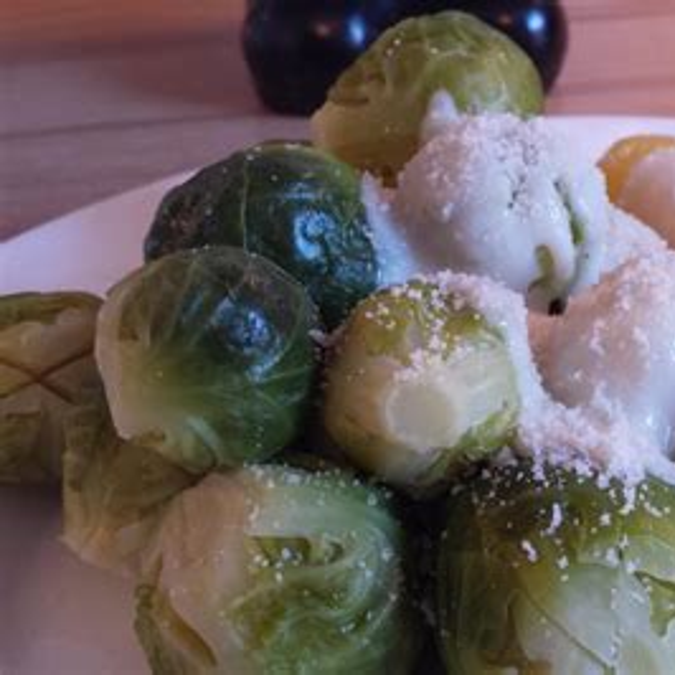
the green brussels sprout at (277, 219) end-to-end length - 4 cm.
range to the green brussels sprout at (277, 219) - 37 cm.
